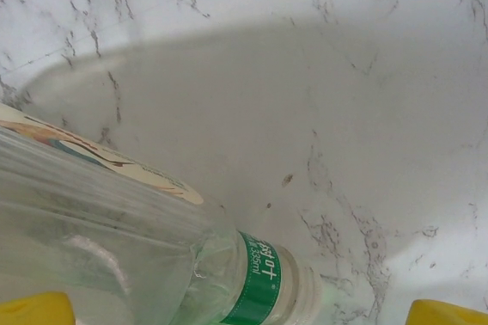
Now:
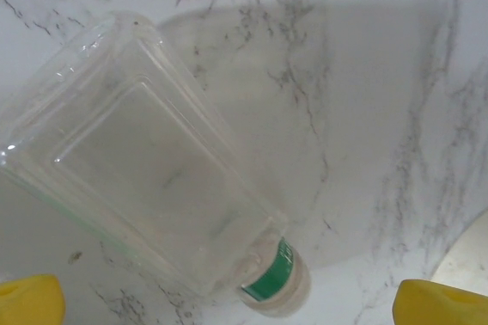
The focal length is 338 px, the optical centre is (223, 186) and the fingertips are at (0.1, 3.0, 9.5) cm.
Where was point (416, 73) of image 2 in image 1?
out of view
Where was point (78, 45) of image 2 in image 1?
out of view
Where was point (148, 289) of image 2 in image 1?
[343, 216]
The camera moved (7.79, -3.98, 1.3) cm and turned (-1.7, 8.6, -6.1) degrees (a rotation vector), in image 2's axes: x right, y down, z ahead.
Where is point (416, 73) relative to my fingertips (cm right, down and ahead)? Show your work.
In image 1: out of view, so can't triangulate
Depth by eye ≈ 21.2 cm
Right of the camera ≈ 12.3 cm
Down from the camera ≈ -7.2 cm
From the fingertips = (right, down, depth) − fingertips = (12.3, -7.2, 21.2) − (0.1, 3.0, 9.5) = (12.2, -10.2, 11.7) cm
If I closed now, would that point be between the fingertips? no
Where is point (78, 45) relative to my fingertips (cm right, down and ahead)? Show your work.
In image 1: out of view, so can't triangulate
Depth by eye ≈ 13.0 cm
Right of the camera = (x − centre x) × depth ÷ focal length = (78 − 223) × 13.0 ÷ 338 = -5.6 cm
Down from the camera = (y − centre y) × depth ÷ focal length = (45 − 186) × 13.0 ÷ 338 = -5.4 cm
From the fingertips = (right, down, depth) − fingertips = (-5.6, -5.4, 13.0) − (0.1, 3.0, 9.5) = (-5.7, -8.4, 3.5) cm
If I closed now, would that point be between the fingertips? no
